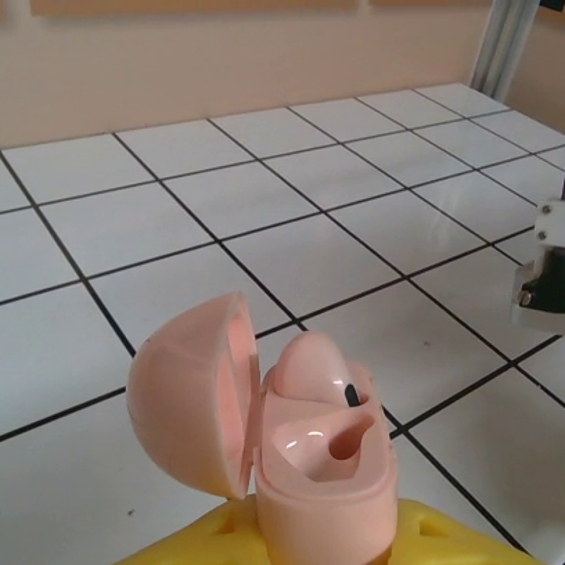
[request] How wide do my fingers need to spread to hold the pale pink earbud near x=312, y=373?
[reply] I'd put it at 0.5 in.
[request] Which one's nearer, the pale pink earbud near x=312, y=373 or the pink charging case near x=211, y=425?
[reply] The pink charging case, it seems.
